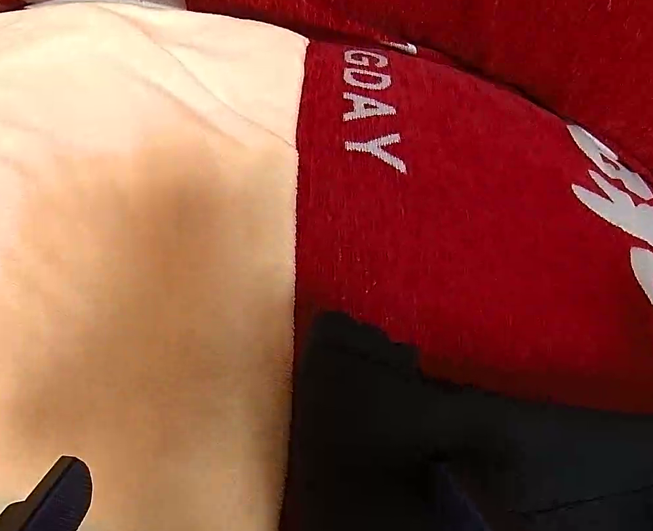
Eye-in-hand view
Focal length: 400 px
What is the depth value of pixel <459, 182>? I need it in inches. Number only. 8.7
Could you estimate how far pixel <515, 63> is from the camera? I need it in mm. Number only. 275
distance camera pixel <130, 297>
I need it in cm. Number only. 14.7
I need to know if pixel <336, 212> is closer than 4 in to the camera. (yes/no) no
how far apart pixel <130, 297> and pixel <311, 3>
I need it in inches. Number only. 9.7
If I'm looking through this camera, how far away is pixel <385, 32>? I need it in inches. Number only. 11.0
